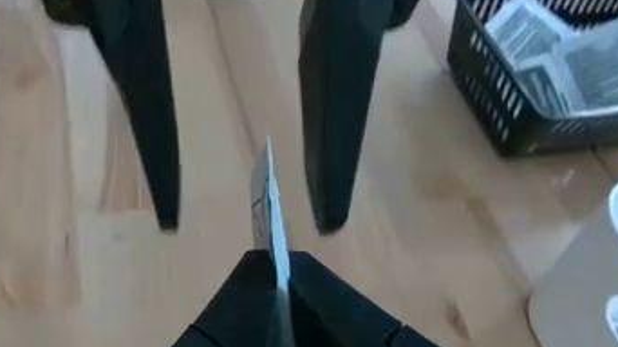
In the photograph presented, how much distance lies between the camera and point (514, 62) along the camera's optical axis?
1.207ft

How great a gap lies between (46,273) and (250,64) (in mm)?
182

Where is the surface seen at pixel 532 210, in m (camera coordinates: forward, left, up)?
(0.343, -0.122, -0.021)

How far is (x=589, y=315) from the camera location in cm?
25.6

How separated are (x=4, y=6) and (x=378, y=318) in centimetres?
37.0

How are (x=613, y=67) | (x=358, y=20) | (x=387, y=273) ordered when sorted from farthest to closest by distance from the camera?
(x=613, y=67) > (x=387, y=273) > (x=358, y=20)

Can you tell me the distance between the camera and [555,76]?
36.2cm

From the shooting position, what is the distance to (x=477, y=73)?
36.7 centimetres

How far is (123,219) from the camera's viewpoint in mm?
283

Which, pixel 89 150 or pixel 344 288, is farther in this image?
pixel 89 150

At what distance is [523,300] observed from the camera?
305 millimetres

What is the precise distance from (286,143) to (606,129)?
18.0 cm

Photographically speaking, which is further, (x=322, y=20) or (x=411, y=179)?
(x=411, y=179)

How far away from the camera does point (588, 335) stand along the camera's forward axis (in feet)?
0.844

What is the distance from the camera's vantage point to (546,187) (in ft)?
1.172

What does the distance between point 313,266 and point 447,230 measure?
235mm

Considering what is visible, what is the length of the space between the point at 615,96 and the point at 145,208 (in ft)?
0.873

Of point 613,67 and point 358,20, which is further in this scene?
point 613,67

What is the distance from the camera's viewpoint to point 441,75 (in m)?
0.401

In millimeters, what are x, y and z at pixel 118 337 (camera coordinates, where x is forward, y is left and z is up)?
(247, 83, -71)

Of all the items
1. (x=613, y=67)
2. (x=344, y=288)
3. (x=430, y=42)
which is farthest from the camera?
(x=430, y=42)

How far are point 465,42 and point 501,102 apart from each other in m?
0.048

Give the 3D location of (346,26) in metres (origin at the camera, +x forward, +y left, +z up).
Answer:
(0.119, -0.007, 0.029)
